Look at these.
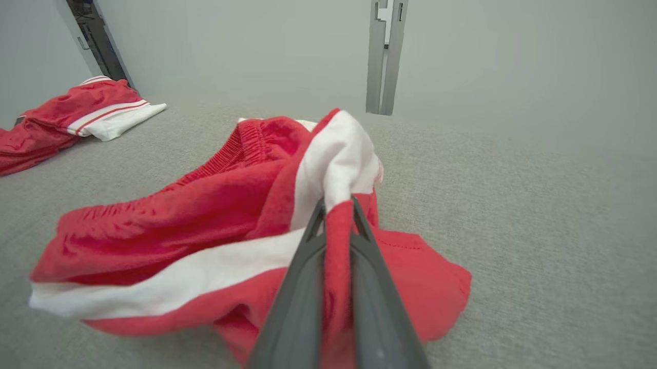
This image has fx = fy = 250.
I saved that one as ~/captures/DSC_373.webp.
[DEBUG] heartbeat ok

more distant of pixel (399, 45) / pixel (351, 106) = pixel (351, 106)
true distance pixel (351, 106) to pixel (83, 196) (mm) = 611
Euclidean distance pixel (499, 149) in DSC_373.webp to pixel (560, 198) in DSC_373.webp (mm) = 90
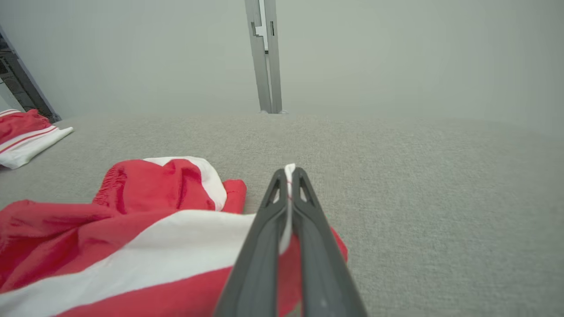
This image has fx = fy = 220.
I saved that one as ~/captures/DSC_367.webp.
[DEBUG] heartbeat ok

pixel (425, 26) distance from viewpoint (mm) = 521
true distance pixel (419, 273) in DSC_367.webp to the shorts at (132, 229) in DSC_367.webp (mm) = 210
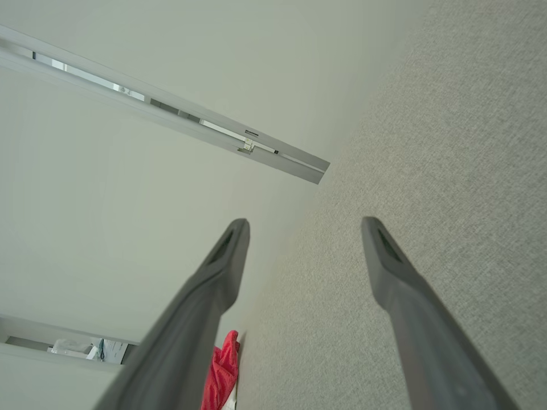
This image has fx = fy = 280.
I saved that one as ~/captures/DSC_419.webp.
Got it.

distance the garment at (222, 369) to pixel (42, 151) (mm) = 729
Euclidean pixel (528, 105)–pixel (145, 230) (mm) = 942
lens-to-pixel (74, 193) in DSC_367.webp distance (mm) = 259
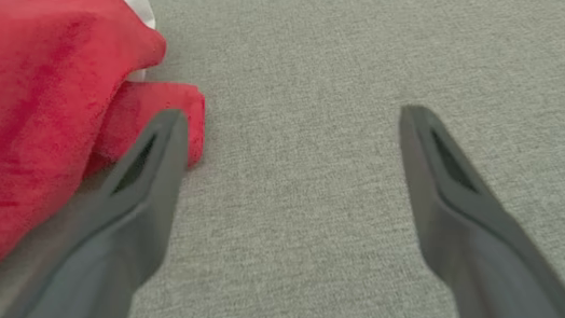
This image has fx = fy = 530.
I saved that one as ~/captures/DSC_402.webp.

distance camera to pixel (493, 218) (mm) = 82
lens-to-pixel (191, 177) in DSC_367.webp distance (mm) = 210
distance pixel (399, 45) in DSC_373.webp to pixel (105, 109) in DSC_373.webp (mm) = 598
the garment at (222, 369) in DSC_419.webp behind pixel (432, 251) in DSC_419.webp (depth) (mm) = 342
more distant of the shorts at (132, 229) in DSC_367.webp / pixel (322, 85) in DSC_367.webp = pixel (322, 85) in DSC_367.webp
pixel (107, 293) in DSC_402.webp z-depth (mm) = 75
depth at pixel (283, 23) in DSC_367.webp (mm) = 582
